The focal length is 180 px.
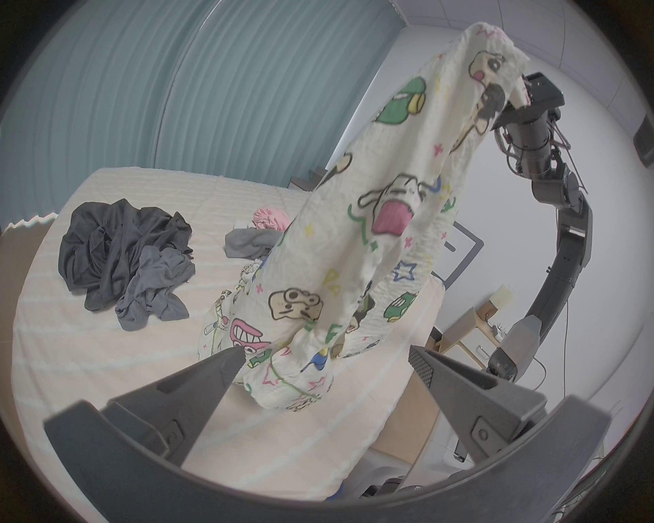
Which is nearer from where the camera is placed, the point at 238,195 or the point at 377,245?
the point at 377,245

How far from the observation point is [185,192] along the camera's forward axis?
2.141 feet

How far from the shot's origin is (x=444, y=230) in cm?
13.6

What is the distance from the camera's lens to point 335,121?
5.225 ft

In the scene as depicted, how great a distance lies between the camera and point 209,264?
43.0 cm

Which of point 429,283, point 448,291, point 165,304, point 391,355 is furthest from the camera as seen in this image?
point 448,291

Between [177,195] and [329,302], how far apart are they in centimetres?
86.5

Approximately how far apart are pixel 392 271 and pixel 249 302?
0.135m

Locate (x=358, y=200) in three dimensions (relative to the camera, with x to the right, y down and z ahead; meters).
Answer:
(0.021, -0.038, 0.105)

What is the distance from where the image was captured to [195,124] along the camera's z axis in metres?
0.871

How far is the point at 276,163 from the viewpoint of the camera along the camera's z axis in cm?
154.6

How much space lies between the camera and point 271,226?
48.7cm

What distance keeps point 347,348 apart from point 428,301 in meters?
0.880

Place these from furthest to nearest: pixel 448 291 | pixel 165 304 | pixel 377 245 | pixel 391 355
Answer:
1. pixel 448 291
2. pixel 391 355
3. pixel 165 304
4. pixel 377 245

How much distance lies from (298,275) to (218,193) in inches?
35.97

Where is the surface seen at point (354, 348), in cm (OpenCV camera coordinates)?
(3.5, 10.6, 20.0)

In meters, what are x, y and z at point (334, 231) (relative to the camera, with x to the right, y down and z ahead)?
(0.006, -0.020, 0.115)

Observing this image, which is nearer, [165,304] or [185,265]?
[165,304]

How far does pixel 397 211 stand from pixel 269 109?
1689 millimetres

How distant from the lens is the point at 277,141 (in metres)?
1.391

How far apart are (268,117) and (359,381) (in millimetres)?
1788

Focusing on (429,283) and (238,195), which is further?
(429,283)

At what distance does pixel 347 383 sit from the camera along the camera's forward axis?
333 mm
